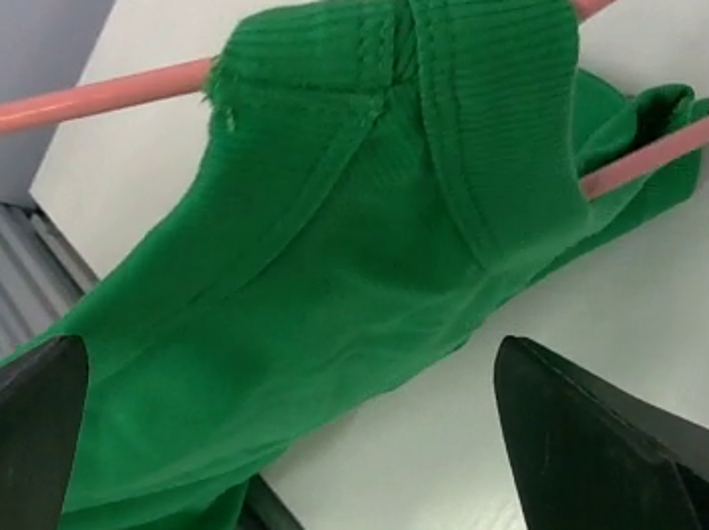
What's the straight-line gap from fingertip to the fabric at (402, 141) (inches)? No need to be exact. It's 2 in.
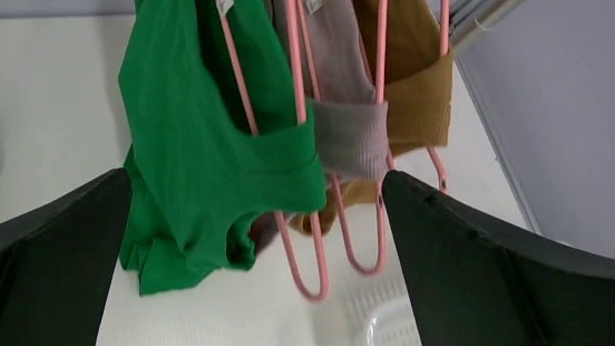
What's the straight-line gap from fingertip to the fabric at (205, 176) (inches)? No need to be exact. It's 8 in.
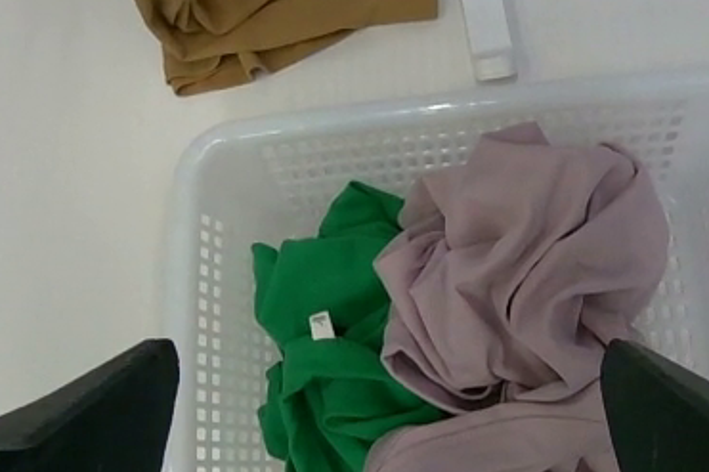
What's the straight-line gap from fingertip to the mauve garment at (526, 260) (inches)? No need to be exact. It's 9 in.
